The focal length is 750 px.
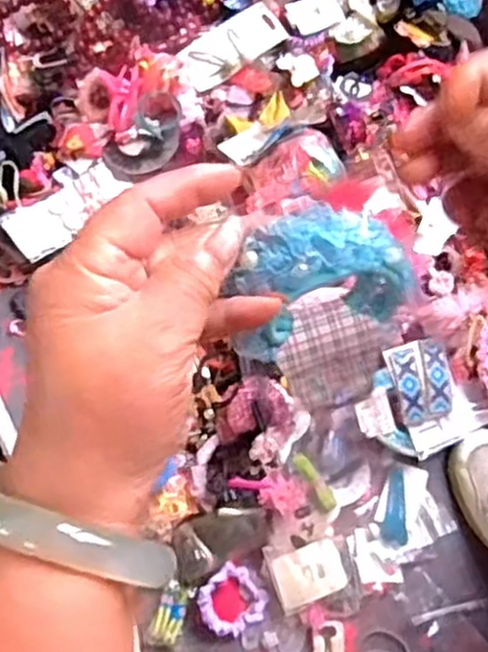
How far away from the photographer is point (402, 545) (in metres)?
0.756

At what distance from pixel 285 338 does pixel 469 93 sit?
0.122 metres

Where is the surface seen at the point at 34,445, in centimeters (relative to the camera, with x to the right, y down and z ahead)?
(-6.6, 3.7, 24.9)

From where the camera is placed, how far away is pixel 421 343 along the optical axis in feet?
2.535

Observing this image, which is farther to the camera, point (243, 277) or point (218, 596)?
point (218, 596)

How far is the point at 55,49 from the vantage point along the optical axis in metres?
0.872

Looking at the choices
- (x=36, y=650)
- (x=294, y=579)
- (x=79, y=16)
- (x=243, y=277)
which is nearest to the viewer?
(x=36, y=650)

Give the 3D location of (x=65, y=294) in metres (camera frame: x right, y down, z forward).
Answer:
(-0.058, -0.011, 0.249)

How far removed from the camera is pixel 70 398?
0.242 meters

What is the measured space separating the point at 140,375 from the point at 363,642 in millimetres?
599

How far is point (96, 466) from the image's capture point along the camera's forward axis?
244 mm

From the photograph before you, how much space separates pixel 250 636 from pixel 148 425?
571 millimetres

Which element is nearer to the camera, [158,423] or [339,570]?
[158,423]

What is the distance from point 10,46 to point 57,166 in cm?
15.1

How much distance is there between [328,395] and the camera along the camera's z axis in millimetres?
326

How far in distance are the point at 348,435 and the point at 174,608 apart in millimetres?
230

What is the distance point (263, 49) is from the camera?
2.860 feet

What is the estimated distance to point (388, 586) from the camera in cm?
76.0

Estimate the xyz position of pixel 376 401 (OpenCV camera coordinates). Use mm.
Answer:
(131, 73, 751)

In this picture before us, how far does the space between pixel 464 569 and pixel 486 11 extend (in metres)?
0.668

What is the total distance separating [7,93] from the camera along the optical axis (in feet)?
2.871

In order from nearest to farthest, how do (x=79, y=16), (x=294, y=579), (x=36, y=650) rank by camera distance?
(x=36, y=650) → (x=294, y=579) → (x=79, y=16)
